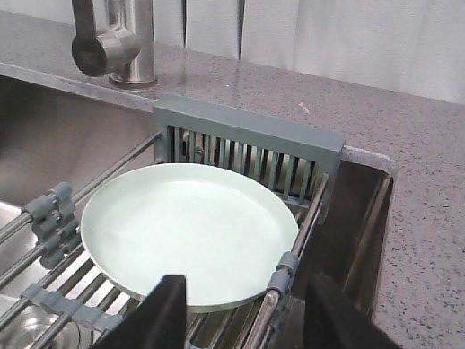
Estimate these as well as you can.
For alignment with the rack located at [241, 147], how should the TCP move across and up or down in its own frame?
Left by 0.6 centimetres / down by 4.0 centimetres.
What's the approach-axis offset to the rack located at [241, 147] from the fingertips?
33.2 centimetres.
